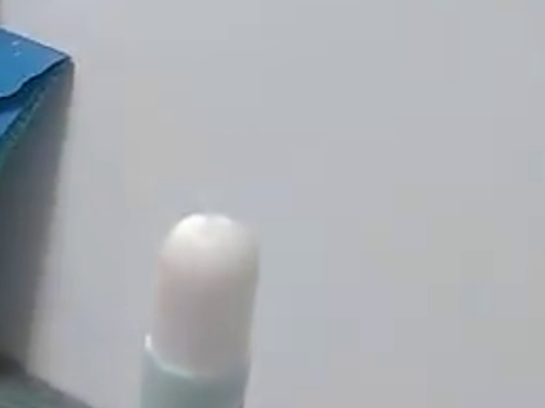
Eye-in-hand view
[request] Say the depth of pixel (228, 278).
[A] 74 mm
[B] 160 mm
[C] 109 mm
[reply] [C]
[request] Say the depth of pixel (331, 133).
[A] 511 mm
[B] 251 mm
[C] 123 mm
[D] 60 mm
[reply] [A]
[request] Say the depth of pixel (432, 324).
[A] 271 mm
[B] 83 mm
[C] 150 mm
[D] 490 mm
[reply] [D]
